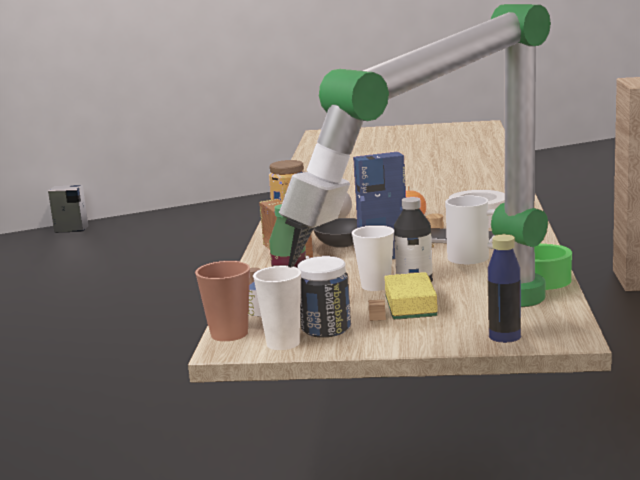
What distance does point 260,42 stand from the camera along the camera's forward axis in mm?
4749

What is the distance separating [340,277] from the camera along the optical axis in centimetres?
145.4

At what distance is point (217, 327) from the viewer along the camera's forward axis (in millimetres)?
1476

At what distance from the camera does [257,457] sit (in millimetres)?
2432

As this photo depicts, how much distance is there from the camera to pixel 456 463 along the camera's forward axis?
2.340 m

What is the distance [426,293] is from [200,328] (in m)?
1.851

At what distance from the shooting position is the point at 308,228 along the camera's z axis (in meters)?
1.257

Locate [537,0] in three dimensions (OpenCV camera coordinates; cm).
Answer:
(113.8, -125.3, 520.9)

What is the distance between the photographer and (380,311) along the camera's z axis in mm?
1516

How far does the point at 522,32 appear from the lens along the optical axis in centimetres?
140.7

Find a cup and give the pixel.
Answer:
(279,305)

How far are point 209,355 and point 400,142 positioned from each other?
145.2 centimetres

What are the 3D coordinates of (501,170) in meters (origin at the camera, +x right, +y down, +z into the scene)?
(0.433, -0.166, 2.377)

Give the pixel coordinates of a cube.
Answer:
(376, 310)

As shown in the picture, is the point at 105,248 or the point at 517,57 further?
the point at 105,248

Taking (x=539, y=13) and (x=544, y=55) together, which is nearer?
(x=539, y=13)

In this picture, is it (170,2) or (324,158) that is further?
(170,2)

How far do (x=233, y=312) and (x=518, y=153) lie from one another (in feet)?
1.583

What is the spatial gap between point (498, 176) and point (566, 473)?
0.697m
